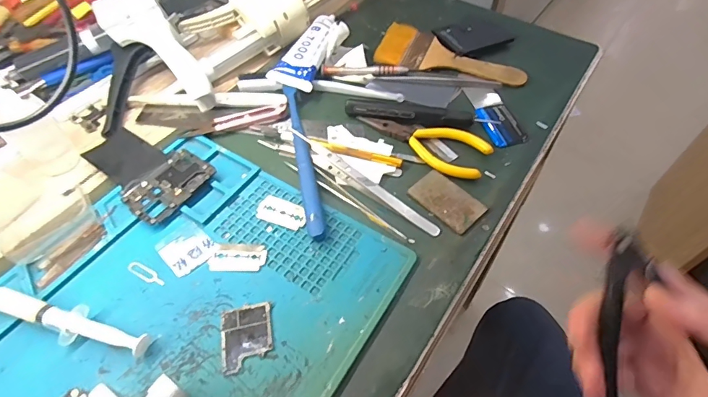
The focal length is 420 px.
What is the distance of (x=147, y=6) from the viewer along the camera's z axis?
421mm

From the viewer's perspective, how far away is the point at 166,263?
32.5 cm

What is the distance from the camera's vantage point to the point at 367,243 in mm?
330

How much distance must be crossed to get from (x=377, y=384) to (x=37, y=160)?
1.135ft

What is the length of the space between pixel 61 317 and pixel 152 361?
67mm

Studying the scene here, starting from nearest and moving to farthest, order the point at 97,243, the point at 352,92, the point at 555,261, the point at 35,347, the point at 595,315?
1. the point at 595,315
2. the point at 35,347
3. the point at 97,243
4. the point at 352,92
5. the point at 555,261

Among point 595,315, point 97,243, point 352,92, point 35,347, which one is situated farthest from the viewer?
point 352,92

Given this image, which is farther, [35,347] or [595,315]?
[35,347]

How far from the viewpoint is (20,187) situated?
1.211 ft

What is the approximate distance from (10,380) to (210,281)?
0.425 feet

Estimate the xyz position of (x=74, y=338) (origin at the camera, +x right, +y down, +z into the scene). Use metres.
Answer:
(-0.186, 0.093, 0.292)

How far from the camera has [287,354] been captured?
283 mm

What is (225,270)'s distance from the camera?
0.320m

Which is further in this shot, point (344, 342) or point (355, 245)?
point (355, 245)

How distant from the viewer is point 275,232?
1.112 feet

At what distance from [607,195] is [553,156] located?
21.8cm

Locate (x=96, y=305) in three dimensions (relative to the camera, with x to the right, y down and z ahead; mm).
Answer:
(-178, 74, 303)

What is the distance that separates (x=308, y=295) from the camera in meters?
0.307

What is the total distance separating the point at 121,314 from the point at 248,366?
0.328 feet

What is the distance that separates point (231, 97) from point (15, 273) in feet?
0.741

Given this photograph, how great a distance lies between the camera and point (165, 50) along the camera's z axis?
413 mm

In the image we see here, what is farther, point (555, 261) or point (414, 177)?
point (555, 261)

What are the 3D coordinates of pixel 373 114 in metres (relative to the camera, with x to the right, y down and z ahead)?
(0.020, -0.082, 0.404)
